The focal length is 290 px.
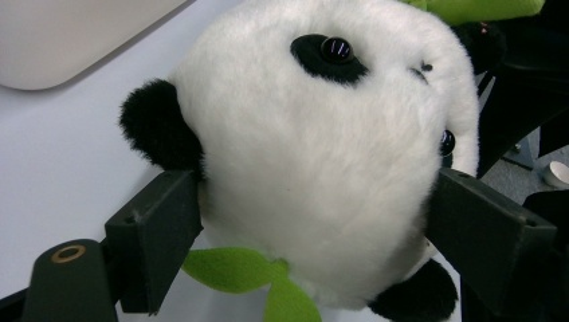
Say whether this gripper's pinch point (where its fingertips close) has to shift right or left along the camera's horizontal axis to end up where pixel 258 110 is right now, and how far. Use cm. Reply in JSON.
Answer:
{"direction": "left", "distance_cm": 1.8}

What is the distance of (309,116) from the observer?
3.06 inches

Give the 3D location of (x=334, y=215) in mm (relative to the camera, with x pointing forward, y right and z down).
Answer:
(76, 13, 14)

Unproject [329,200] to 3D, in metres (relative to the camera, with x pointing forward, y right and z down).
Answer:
(0.075, 0.012, 0.010)

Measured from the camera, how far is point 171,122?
8.7cm

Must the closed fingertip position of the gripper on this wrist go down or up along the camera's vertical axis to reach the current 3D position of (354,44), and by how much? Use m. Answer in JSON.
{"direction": "up", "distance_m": 0.047}

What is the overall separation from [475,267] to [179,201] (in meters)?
0.072

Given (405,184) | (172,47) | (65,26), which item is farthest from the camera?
(172,47)

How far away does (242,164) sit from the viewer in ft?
0.259

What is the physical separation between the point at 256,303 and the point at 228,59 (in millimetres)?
132

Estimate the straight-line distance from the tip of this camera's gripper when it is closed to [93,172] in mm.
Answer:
148

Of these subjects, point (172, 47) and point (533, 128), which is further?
point (533, 128)

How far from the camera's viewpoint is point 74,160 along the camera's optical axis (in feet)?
0.604

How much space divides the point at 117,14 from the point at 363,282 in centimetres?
25.0

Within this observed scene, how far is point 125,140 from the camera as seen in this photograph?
199 millimetres

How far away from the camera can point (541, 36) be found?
340 mm

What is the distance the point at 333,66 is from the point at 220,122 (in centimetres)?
4.1

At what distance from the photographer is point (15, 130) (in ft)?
0.615

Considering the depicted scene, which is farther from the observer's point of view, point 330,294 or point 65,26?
point 65,26

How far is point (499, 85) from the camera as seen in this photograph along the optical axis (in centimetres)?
38.1

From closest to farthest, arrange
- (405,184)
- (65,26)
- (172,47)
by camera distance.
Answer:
(405,184)
(65,26)
(172,47)

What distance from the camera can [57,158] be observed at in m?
0.182

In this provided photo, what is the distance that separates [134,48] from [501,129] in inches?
18.89

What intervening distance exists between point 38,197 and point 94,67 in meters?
0.114

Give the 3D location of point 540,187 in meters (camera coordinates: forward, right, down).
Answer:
(1.237, 1.104, 0.114)

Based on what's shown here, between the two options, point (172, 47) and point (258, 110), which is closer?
point (258, 110)

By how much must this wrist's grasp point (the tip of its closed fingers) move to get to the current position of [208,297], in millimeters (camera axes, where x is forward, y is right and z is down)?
(44, -51, 67)
